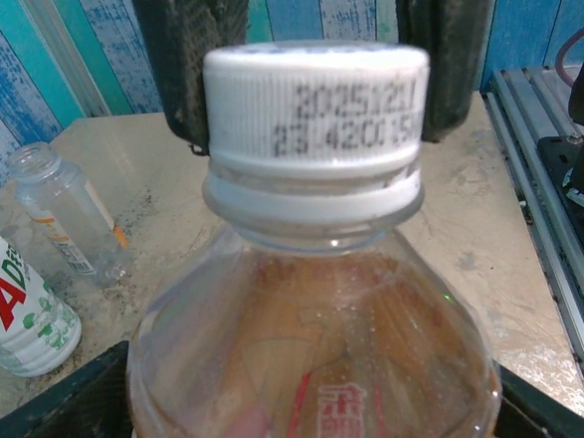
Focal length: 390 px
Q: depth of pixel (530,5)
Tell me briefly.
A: About 54.2 cm from the camera.
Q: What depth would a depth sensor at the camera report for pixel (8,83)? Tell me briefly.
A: Its depth is about 61.8 cm.
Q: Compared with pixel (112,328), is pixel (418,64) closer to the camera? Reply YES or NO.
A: YES
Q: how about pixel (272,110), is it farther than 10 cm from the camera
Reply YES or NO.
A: NO
